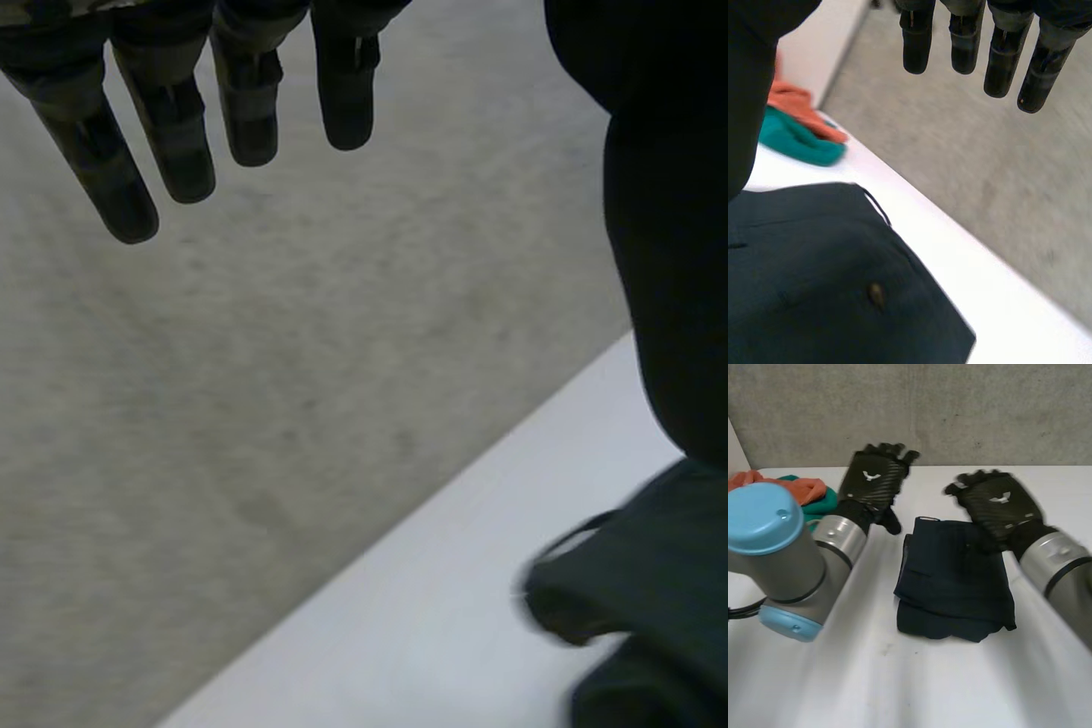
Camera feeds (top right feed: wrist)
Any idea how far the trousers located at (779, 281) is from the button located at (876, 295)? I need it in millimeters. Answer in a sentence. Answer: The 3D distance between the trousers located at (779, 281) and the button located at (876, 295) comes to 106 mm.
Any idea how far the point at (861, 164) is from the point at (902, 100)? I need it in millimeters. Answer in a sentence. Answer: The 3D distance between the point at (861, 164) and the point at (902, 100) comes to 220 mm.
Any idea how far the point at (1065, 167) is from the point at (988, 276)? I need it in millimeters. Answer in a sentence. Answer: The 3D distance between the point at (1065, 167) and the point at (988, 276) comes to 267 mm.
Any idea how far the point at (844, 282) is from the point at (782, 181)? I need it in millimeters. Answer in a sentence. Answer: The 3D distance between the point at (844, 282) and the point at (782, 181) comes to 204 mm.
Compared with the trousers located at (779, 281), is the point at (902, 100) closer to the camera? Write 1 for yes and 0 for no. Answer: 0
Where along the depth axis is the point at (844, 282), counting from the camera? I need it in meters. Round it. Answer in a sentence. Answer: Seen from the camera, the point at (844, 282) lies at a depth of 0.32 m.
